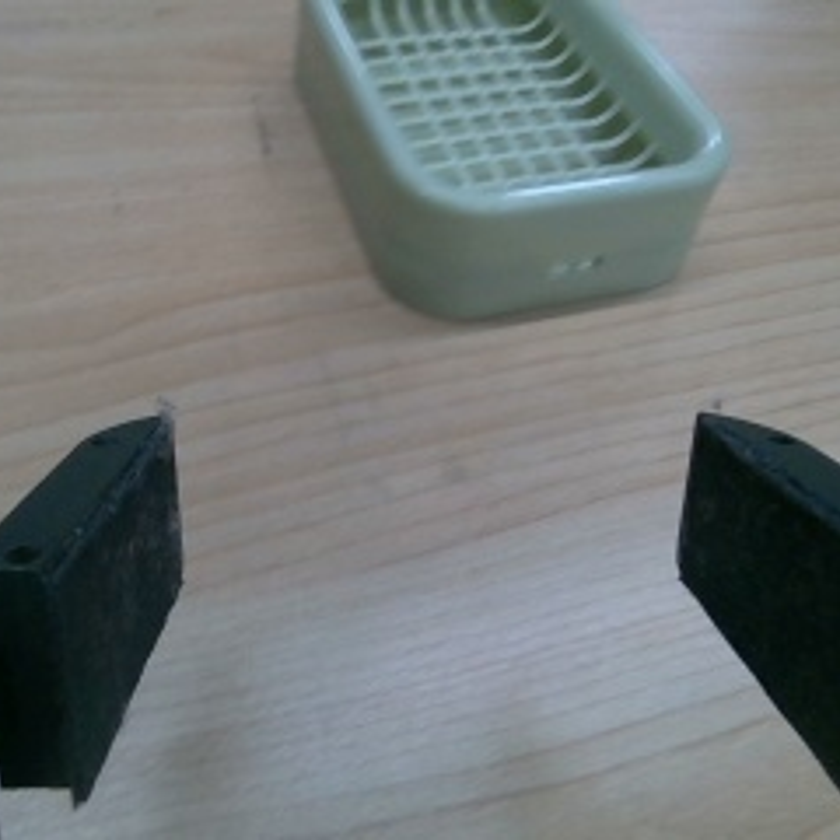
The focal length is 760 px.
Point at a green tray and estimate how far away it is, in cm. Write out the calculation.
Position in the image: (512, 148)
Endpoints: (327, 159), (726, 159)
Span in the image = 726 − 327 = 399 px
True span ≈ 9.9 cm
Depth = focal length × true span ÷ span in the image = 760 × 9.9 ÷ 399 = 18.9 cm
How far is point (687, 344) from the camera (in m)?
0.19
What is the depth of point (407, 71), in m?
0.21
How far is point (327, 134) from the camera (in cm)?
21.1
